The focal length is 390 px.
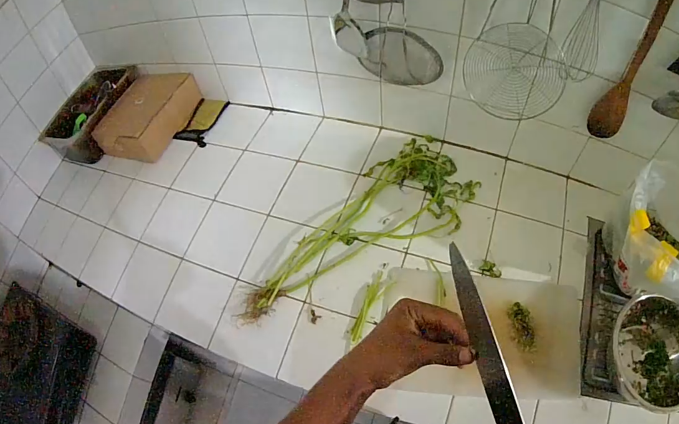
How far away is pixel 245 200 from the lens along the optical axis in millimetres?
852

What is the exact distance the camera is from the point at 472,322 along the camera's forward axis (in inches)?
12.06

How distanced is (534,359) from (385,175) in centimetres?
48.7

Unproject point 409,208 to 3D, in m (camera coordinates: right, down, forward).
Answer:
(0.144, -0.007, 0.783)

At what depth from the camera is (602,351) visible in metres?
0.57

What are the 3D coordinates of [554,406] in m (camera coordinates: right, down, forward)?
(0.371, 0.341, 0.538)

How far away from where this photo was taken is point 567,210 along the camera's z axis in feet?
2.43

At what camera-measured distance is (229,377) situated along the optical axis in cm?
139.5

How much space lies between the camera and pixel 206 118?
1.03 metres

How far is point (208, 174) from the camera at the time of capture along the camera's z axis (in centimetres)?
92.0

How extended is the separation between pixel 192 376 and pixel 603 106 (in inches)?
58.81

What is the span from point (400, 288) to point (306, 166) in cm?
36.8

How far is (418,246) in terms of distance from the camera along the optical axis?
741 millimetres

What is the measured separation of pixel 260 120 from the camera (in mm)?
1001

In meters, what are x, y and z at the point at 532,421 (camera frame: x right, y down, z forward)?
(0.325, 0.364, 0.536)

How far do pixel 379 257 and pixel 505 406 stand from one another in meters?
0.47
